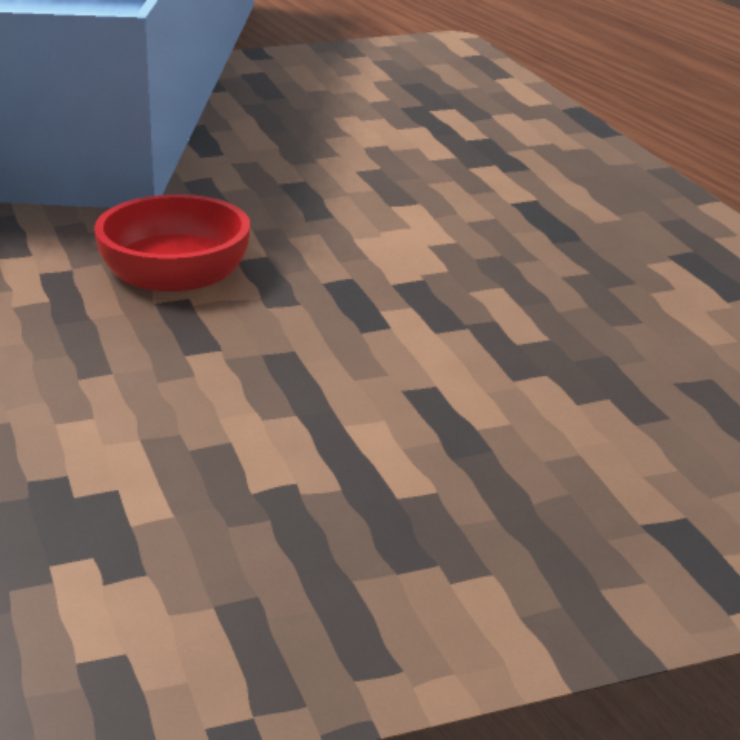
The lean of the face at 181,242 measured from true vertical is 90 deg.
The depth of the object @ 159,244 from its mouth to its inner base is 14 millimetres.
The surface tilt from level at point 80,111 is 90 deg.
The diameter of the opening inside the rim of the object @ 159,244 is 51 millimetres.
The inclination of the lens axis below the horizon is 30 deg.
